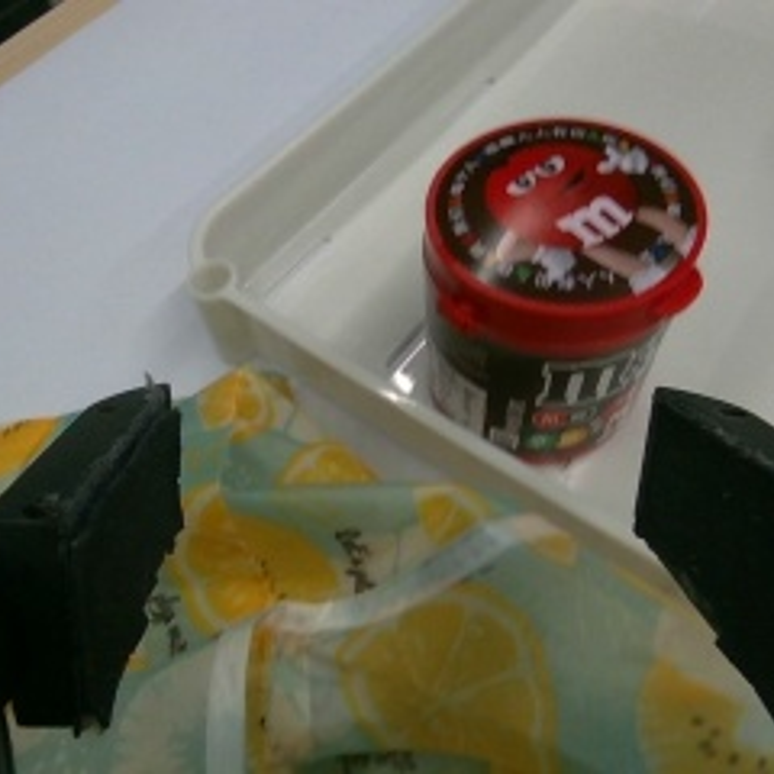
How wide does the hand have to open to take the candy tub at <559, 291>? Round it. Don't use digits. six centimetres
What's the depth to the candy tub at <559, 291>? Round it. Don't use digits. fifteen centimetres
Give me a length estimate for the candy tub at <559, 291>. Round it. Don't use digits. nine centimetres
